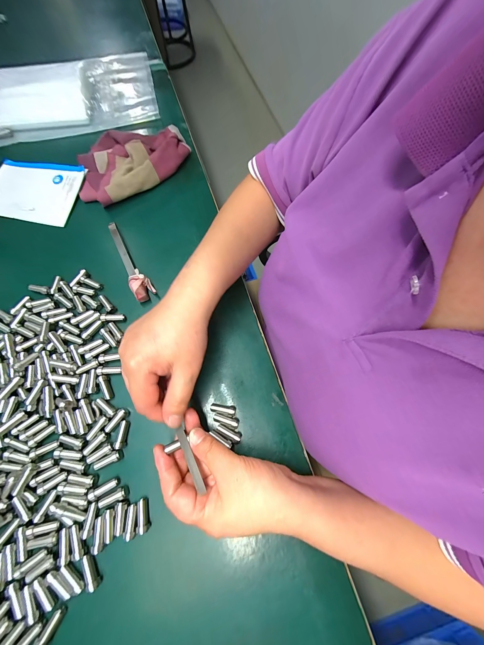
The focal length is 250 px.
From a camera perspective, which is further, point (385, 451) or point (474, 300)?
point (385, 451)

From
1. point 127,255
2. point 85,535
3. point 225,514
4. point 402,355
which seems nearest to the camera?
point 402,355

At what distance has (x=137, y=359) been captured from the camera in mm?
204

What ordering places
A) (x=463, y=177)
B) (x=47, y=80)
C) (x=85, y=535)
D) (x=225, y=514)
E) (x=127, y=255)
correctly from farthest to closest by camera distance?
(x=47, y=80)
(x=127, y=255)
(x=85, y=535)
(x=225, y=514)
(x=463, y=177)

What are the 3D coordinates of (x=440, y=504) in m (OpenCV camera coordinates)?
(0.125, 0.115, 0.158)

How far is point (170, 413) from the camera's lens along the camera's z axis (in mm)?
219

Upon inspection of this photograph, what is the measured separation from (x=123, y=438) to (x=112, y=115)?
521 millimetres

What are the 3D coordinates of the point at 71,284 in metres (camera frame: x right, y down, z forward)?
(-0.217, -0.048, 0.319)

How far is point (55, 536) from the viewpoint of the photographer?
23.0cm

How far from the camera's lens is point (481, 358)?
130mm

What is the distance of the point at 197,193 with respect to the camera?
0.386 metres

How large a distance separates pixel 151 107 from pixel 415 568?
697 millimetres

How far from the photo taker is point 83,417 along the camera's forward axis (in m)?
0.264

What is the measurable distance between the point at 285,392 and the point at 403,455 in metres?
0.126

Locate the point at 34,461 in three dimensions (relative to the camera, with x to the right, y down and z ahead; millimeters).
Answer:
(-208, 139, 250)

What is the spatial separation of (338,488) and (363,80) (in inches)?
12.95

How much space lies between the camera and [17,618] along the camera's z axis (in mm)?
210

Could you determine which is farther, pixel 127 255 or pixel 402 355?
pixel 127 255

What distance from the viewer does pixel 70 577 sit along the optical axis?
0.218 meters

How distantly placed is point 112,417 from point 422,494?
0.273 metres

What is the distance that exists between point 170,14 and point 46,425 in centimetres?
278.0

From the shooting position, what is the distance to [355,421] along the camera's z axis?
0.651 feet

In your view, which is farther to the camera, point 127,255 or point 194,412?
point 127,255
